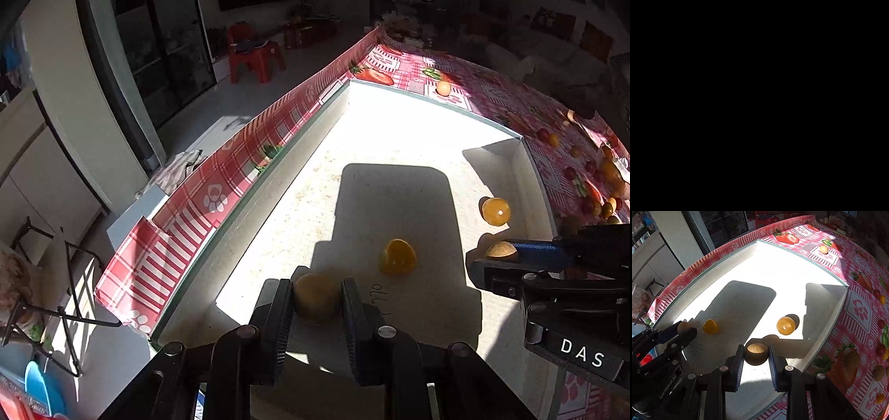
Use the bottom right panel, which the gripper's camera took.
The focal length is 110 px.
1. Between the spot at pixel (709, 367) and the spot at pixel (737, 356), how far is it? Use inches.
~2.5 inches
2. Between the spot at pixel (758, 315) and the spot at pixel (825, 291), how far is it? Use inches.
~4.8 inches
3. Between the spot at pixel (683, 264) and the spot at pixel (722, 297), how far is it? Use inches.
~48.3 inches
